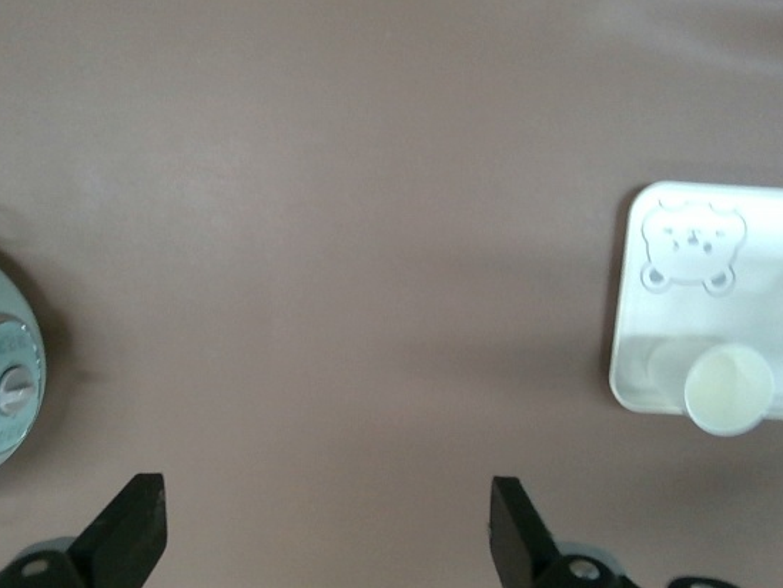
Suppose a camera move to centre the tray at (673, 313) is too small. Which side of centre will the tray at (673, 313) still be on, left or right? right
To tow the tray at (673, 313) toward the nearer side edge of the picture, do you pull it right? yes
Because of the cup, which side of the frame is the risky lane, right or left? right
